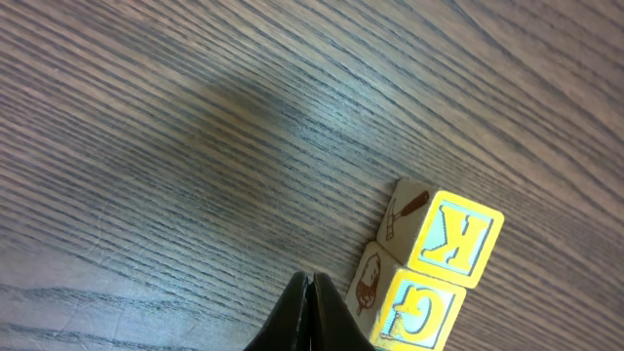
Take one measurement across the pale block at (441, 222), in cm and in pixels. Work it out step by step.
Physical size ≈ 2.9 cm
Edges: (422, 272), (453, 194)
Apparent size = sqrt((453 - 422)^2 + (272 - 194)^2) = 84 px
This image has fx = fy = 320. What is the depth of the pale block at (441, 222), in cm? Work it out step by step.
Distance from the camera = focal length * physical size / apparent size = 320 * 2.9 / 84 = 11.0 cm
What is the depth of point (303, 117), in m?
0.13
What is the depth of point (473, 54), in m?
0.14
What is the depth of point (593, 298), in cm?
16.1
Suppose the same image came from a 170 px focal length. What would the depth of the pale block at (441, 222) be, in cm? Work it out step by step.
Distance from the camera = focal length * physical size / apparent size = 170 * 2.9 / 84 = 5.9 cm
